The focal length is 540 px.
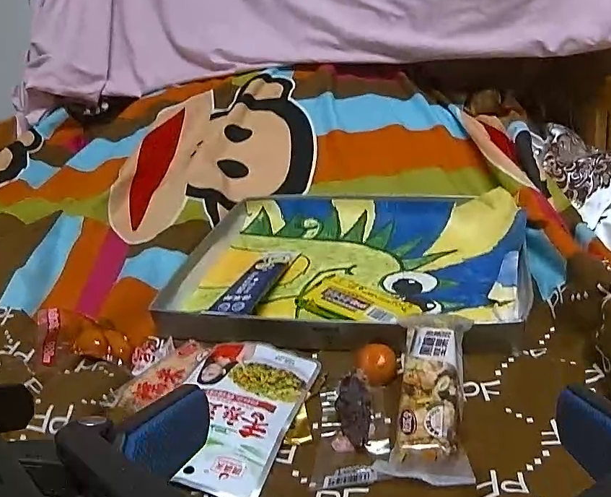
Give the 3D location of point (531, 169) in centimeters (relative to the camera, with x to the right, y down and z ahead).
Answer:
(28.5, -10.3, 63.9)

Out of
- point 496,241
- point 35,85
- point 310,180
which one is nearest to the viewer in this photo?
point 496,241

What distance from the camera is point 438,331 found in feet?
1.23

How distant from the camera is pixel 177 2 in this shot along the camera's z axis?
3.225 feet

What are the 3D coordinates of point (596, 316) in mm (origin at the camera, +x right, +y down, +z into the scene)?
(226, 53, 375)

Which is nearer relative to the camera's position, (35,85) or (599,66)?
(599,66)

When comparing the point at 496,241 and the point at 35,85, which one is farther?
the point at 35,85

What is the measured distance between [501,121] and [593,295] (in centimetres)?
49.2

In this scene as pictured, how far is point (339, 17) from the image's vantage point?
2.802ft

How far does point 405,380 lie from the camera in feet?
1.12

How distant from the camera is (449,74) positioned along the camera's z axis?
0.91 meters

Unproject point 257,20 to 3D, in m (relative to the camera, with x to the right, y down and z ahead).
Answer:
(-0.096, -0.413, 0.924)

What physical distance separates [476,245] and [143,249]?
396 mm

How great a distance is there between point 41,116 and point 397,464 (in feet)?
3.18

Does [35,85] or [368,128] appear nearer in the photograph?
[368,128]

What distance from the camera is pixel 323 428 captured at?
1.210 ft

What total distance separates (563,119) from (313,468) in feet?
2.76

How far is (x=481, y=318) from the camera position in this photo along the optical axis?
46.0 centimetres

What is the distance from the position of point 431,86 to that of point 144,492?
0.92m

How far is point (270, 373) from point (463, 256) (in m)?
0.27

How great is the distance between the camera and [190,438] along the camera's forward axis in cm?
11.5

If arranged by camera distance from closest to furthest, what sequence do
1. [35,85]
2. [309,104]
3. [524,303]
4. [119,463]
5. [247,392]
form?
1. [119,463]
2. [247,392]
3. [524,303]
4. [309,104]
5. [35,85]

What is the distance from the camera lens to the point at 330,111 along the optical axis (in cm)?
80.2
